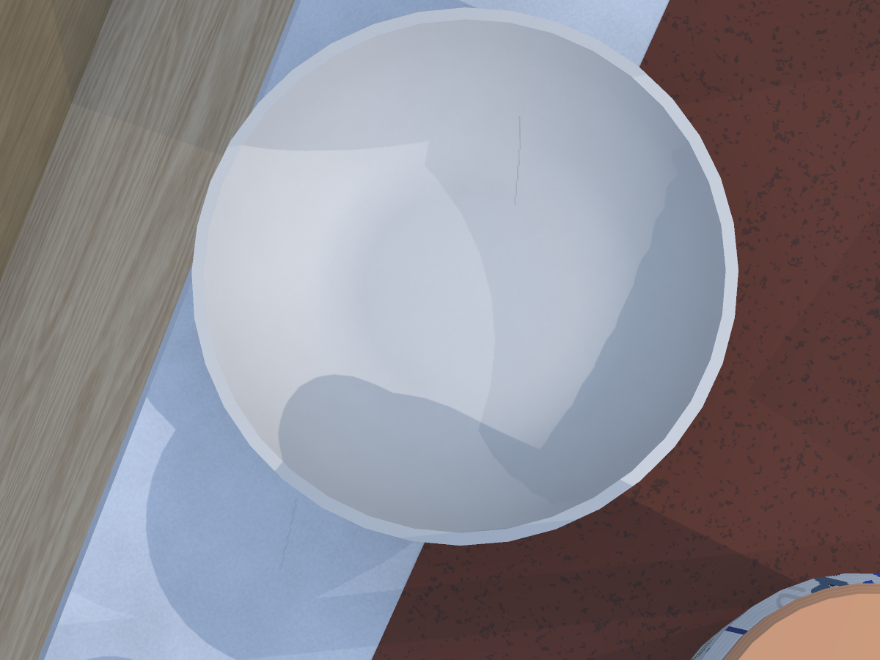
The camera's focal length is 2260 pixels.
point (x=386, y=648) depth (from camera) - 0.559 m
depth at point (x=425, y=218) - 0.573 m
distance between the bowl at (x=465, y=276) and point (x=579, y=183) - 0.037 m
the bowl at (x=465, y=276) z distance from camera - 0.569 m
line length point (x=507, y=184) to point (x=307, y=444) - 0.085 m
point (x=369, y=334) depth value - 0.569 m
